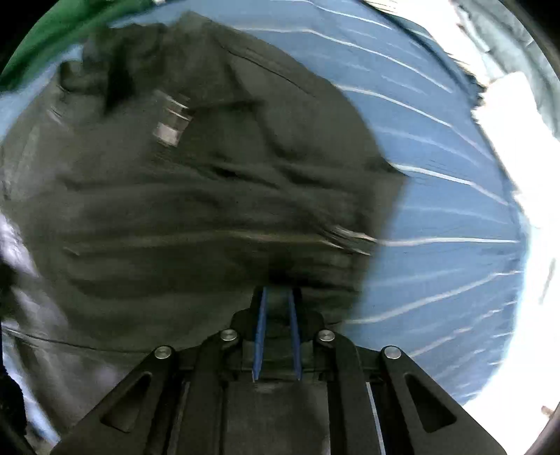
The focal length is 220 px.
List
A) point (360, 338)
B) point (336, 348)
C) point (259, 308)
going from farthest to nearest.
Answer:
point (360, 338) > point (259, 308) > point (336, 348)

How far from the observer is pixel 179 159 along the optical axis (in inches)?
4.16

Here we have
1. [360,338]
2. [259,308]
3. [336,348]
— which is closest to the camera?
[336,348]

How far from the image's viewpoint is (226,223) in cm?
11.3

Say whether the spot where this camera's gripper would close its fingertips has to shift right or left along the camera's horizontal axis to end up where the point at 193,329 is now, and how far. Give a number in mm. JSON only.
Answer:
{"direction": "left", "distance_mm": 53}

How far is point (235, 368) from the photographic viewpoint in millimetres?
60

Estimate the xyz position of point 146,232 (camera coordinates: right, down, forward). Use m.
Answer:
(-0.075, -0.002, 0.108)

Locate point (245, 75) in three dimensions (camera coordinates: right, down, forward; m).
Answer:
(-0.019, -0.095, 0.102)

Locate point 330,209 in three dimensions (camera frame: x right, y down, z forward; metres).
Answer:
(0.029, -0.014, 0.118)

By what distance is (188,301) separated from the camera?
0.114 meters

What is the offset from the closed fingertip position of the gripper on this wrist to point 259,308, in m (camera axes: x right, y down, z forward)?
(-0.009, -0.005, -0.041)

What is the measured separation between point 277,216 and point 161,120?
0.296ft

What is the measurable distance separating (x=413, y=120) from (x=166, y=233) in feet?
0.614

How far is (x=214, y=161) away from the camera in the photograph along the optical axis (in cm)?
10.8

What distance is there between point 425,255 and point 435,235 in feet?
0.067

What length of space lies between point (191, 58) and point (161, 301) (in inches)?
6.13

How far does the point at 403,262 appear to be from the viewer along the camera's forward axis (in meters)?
0.126

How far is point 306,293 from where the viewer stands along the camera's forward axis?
0.124 metres

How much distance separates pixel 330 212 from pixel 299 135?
0.047 m

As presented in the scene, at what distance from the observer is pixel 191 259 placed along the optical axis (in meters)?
0.113

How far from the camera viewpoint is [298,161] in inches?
4.43

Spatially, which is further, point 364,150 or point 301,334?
point 364,150

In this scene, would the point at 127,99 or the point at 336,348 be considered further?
the point at 127,99

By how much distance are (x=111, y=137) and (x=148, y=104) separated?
0.106ft

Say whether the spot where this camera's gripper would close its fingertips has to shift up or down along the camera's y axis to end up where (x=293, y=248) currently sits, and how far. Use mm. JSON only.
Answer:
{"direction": "up", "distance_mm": 29}

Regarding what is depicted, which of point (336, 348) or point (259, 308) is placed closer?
point (336, 348)

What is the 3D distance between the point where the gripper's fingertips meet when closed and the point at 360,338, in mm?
66
